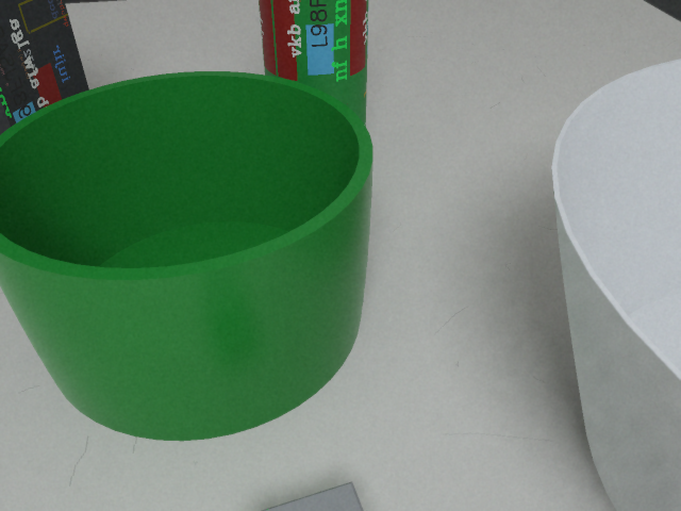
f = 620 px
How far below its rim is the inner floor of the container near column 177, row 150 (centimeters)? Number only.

7.3

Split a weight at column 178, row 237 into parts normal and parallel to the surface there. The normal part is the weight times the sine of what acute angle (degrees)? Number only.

90

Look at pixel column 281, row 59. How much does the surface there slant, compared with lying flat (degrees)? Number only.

90

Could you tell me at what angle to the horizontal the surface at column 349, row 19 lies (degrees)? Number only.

90

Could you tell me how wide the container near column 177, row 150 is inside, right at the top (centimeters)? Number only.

12.3

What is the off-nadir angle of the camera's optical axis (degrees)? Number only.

51

